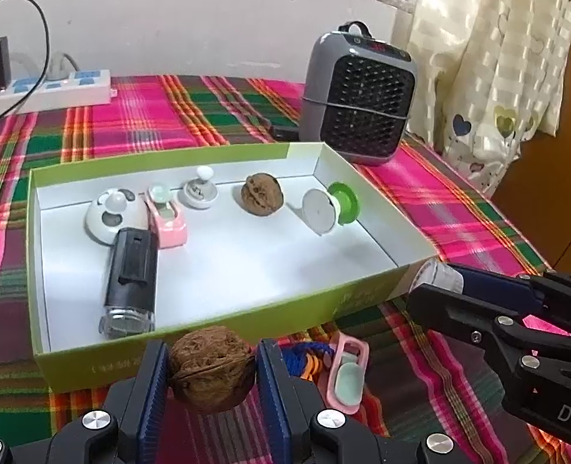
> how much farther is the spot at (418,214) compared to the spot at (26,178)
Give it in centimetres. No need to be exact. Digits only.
10
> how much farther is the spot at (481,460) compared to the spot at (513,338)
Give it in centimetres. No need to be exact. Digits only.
5
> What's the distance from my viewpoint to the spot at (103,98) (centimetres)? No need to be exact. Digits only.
37
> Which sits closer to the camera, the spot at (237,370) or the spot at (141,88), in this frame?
spot at (237,370)
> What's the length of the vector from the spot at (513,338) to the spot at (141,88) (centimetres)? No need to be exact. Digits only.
48
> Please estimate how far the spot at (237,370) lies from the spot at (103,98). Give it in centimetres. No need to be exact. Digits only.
38
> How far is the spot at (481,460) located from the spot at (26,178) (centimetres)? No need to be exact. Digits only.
38
